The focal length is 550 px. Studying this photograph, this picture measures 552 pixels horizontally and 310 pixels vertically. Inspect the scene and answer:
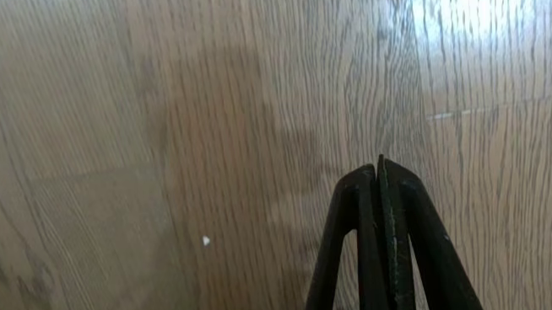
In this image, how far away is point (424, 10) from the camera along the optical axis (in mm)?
460

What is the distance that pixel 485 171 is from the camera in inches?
18.80

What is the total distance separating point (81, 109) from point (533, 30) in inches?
16.00

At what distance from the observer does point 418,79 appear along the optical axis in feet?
1.54

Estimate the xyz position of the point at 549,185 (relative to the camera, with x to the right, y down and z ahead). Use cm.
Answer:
(25.0, 2.7, 47.4)

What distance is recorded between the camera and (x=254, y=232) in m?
0.52

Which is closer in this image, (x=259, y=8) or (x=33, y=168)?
(x=259, y=8)

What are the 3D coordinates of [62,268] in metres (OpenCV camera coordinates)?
(-0.212, 0.114, 0.552)

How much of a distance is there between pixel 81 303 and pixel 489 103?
44.1 centimetres

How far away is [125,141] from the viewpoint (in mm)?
517

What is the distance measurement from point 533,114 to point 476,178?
0.246 ft

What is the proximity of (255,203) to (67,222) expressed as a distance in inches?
7.28

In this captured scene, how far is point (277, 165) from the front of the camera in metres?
0.50

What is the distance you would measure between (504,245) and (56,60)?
1.451 ft

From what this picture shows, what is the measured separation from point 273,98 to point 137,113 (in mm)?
126

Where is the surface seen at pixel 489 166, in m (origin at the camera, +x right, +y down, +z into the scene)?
(0.193, 0.010, 0.476)

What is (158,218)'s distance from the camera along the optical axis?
0.53m

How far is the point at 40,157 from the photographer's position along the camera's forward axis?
532 mm

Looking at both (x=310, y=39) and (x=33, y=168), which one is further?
(x=33, y=168)

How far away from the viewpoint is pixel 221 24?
19.10 inches
